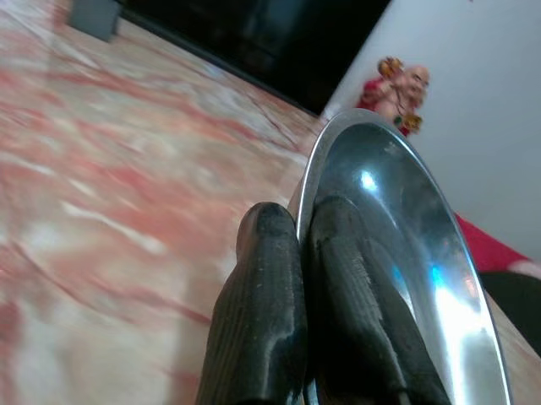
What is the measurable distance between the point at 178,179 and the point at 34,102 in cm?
14.5

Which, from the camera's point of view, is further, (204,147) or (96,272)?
(204,147)

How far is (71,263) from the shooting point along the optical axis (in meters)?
0.195

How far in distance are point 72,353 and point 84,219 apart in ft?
0.314

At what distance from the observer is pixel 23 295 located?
0.167 metres

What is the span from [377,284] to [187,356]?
155mm

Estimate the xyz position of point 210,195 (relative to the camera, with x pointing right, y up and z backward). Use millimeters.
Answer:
(-61, 9, -328)

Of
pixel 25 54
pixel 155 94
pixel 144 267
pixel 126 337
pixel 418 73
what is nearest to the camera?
pixel 126 337

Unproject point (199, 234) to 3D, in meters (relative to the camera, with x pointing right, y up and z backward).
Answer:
(-0.059, -0.024, -0.272)

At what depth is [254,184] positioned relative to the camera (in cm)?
39.5

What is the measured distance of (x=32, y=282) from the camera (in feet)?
0.574

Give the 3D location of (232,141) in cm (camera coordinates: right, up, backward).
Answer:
(-5.7, 8.6, -46.6)

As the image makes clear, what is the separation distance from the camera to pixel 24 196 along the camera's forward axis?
21.6cm

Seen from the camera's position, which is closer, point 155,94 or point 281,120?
point 155,94

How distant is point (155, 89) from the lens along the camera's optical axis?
47.9cm

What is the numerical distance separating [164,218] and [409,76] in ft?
4.468

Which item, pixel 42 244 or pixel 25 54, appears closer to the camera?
pixel 42 244

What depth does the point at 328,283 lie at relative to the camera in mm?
65

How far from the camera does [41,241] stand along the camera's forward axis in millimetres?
197

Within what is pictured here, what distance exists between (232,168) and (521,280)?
2.757 ft

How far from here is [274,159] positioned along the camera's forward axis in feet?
1.620

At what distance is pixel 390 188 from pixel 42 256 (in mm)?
202

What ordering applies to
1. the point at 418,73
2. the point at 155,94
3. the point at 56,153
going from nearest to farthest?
1. the point at 56,153
2. the point at 155,94
3. the point at 418,73
